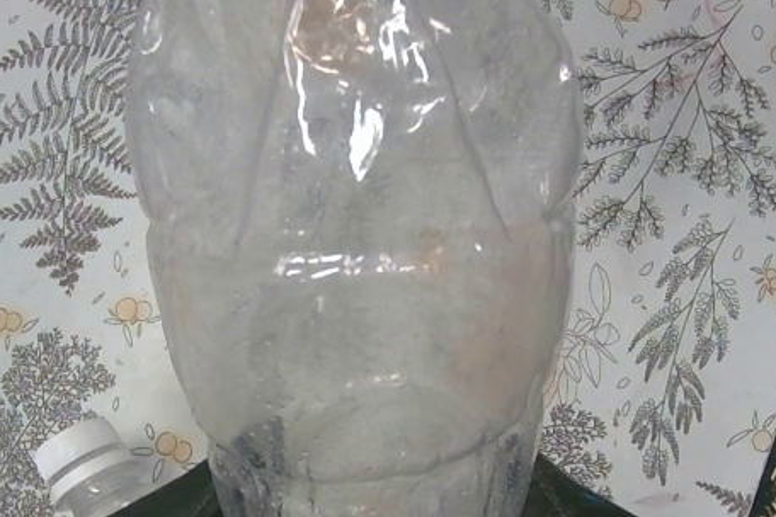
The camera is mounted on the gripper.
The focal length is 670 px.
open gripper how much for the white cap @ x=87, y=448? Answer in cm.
2.0 cm.

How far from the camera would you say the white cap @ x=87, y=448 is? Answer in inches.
9.4 in.

